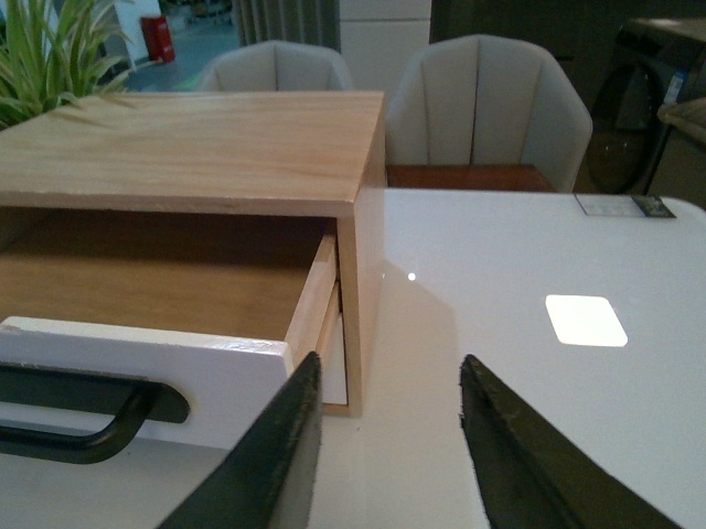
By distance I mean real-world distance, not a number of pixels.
As the crow flies, the point at (599, 412) to the point at (298, 355) is 32.8 centimetres.
Measured from the camera, the farther of the point at (120, 378) and the point at (162, 263) is the point at (162, 263).
Of the point at (239, 387) and the point at (339, 333), the more remote from the camera is the point at (339, 333).
The distance between the lens and the point at (599, 412) is 39.7 centimetres.
